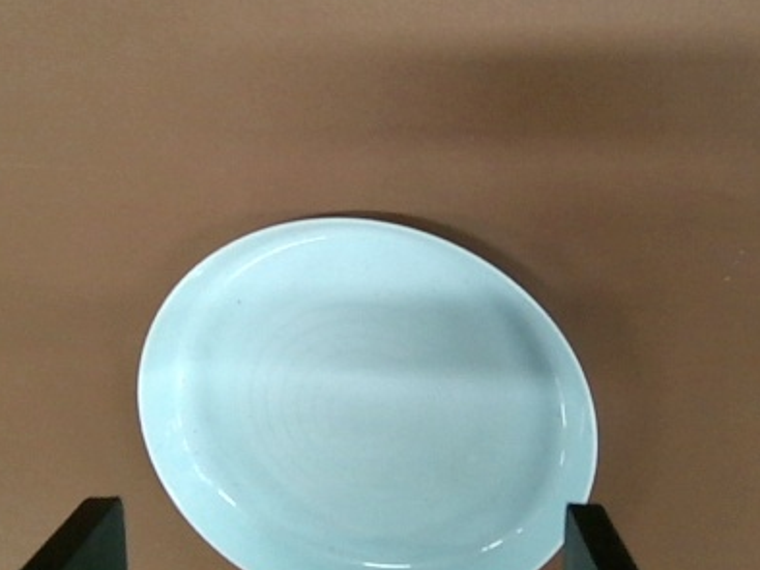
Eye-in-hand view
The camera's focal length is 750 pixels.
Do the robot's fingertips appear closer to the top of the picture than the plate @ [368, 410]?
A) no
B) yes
A

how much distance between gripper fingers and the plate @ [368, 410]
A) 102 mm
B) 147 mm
B

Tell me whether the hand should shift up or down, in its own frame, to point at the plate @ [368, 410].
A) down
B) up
A

